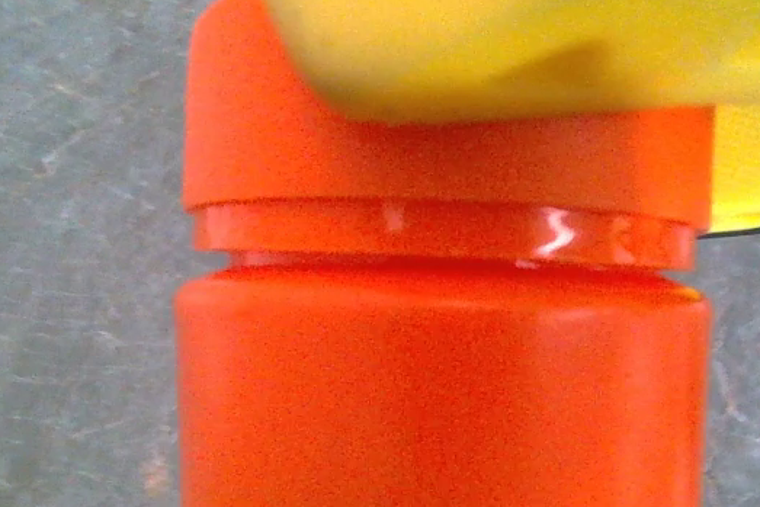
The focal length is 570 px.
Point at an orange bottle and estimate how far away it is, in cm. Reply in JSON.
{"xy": [443, 358], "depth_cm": 4.5}
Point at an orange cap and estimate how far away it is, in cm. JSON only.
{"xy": [269, 147], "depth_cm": 4.9}
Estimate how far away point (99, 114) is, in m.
0.360
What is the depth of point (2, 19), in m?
0.387
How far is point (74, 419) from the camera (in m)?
0.269
